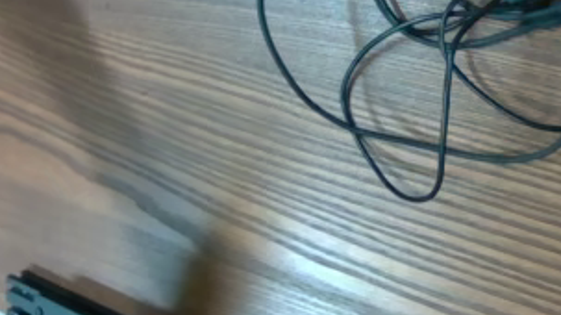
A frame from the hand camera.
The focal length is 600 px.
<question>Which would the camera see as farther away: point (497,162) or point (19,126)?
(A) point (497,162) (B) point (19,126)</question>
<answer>B</answer>
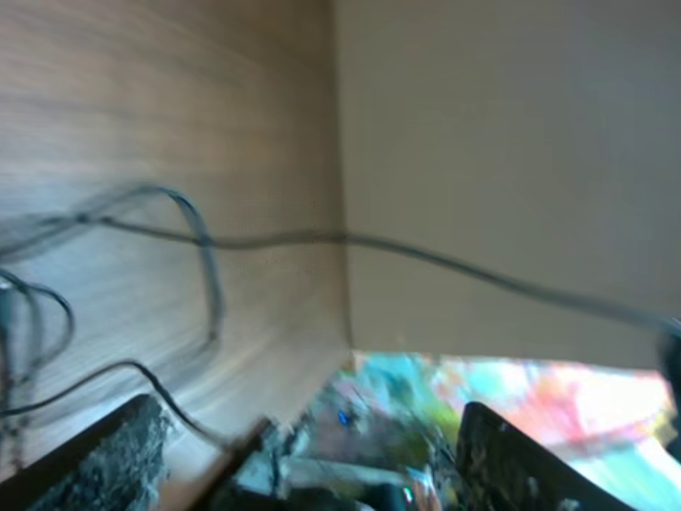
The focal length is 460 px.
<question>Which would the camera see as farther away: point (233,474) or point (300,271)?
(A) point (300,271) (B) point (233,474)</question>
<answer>A</answer>
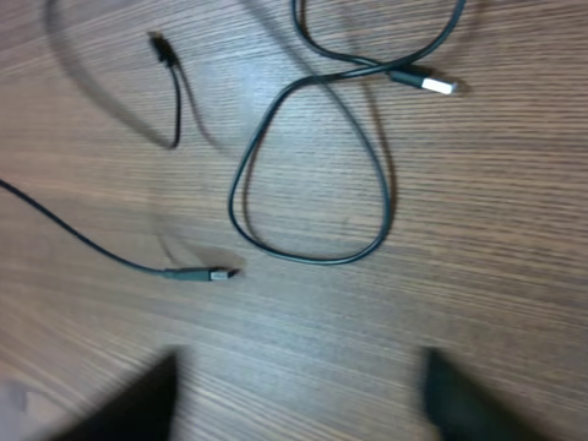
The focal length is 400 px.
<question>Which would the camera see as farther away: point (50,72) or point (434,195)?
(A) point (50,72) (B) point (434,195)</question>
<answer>A</answer>
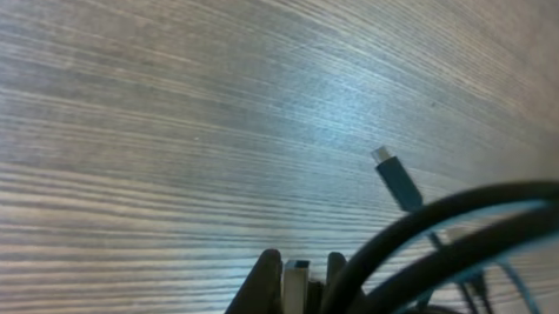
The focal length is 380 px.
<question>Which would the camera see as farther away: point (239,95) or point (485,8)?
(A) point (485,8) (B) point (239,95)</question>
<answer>A</answer>
